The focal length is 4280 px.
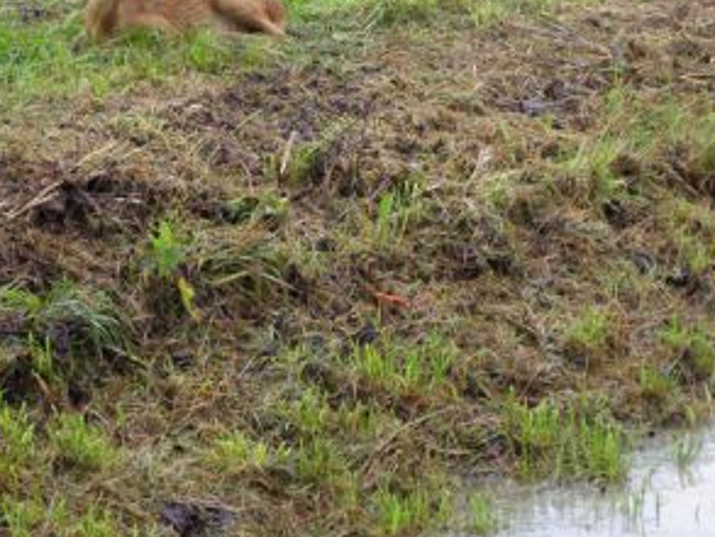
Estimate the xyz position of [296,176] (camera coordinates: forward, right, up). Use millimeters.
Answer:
(14503, -207, 310)

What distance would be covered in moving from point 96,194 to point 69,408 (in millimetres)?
1527

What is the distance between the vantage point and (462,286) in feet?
45.5

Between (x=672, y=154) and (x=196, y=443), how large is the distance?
3363mm

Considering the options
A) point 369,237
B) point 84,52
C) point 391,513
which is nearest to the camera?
point 391,513

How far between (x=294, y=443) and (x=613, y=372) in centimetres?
126

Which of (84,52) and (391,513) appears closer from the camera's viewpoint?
(391,513)

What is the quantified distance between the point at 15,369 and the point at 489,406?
144cm

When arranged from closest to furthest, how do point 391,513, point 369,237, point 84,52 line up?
point 391,513
point 369,237
point 84,52

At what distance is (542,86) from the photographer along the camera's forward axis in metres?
16.2

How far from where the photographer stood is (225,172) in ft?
47.5

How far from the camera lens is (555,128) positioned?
50.9 feet

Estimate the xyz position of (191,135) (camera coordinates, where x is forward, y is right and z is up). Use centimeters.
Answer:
(1496, -58, 46)

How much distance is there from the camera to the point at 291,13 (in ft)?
59.1

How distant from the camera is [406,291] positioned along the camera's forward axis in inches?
540

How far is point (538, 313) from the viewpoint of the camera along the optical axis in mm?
13662

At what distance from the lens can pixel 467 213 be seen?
46.8 feet

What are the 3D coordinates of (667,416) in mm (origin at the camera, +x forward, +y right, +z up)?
(12930, 935, -445)

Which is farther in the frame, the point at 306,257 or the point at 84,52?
the point at 84,52

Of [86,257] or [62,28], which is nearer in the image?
[86,257]

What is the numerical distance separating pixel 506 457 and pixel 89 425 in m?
1.22

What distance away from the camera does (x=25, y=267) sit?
516 inches

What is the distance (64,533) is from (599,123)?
4.63 m
